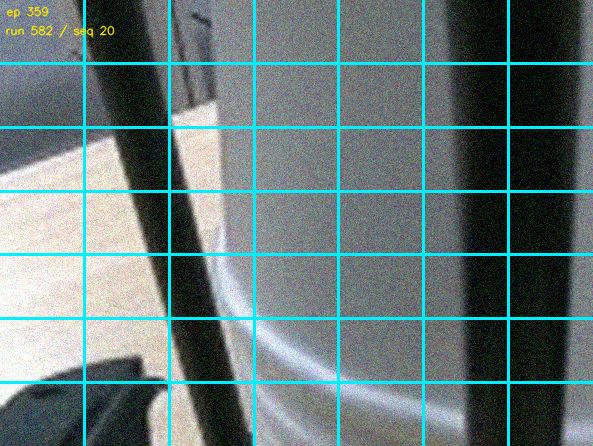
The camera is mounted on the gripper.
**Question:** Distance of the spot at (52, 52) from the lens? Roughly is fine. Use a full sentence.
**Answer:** Looking through the camera, the spot at (52, 52) is about 214 cm away.

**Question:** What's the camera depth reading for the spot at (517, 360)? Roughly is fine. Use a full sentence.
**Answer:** The depth of the spot at (517, 360) is 6 cm.

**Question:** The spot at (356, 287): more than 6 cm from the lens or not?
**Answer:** Yes

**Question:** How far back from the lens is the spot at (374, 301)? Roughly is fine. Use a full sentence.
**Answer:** The spot at (374, 301) appears at a camera distance of 9 cm.

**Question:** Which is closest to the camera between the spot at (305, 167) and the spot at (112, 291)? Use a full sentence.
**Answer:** From the camera's viewpoint, the closer of the spot at (305, 167) and the spot at (112, 291) is the spot at (305, 167).

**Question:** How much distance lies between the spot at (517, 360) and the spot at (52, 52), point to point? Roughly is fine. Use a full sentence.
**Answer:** From the spot at (517, 360) to the spot at (52, 52) it is 216 cm.

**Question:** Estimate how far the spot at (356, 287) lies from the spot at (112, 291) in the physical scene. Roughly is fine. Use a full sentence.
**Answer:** The distance of the spot at (112, 291) from the spot at (356, 287) is about 15 cm.

